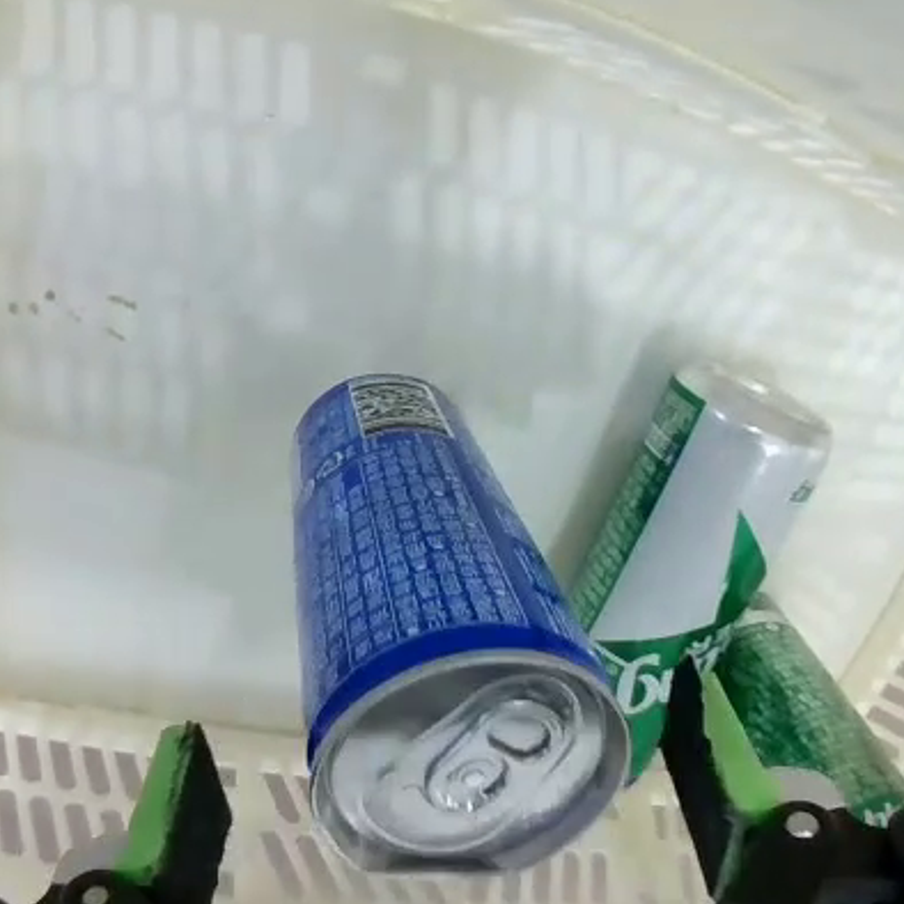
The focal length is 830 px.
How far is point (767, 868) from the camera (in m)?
0.083
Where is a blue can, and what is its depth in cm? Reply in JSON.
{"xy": [437, 618], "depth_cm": 12.3}
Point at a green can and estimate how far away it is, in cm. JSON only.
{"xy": [696, 549], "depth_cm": 21.0}
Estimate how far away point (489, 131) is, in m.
0.197
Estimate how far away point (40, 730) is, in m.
0.260
